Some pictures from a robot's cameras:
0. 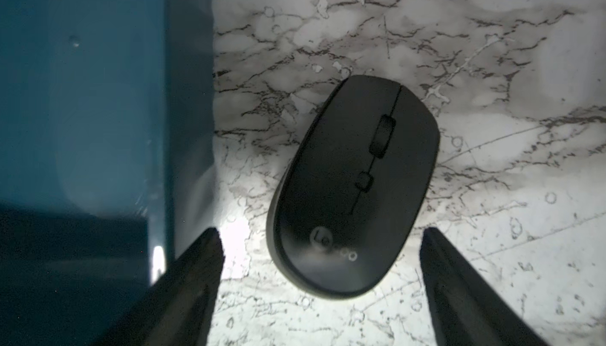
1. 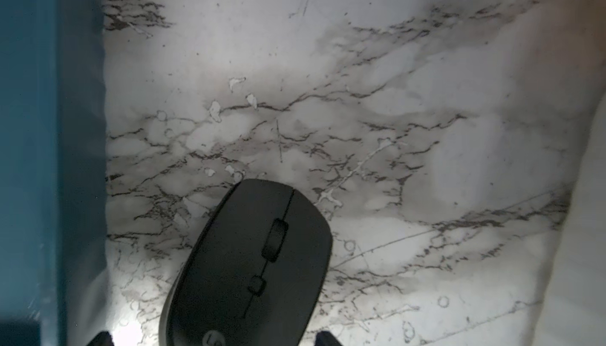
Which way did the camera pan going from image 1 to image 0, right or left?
left
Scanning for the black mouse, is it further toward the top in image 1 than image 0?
no
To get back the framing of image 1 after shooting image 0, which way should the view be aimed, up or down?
up
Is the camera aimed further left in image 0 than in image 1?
yes
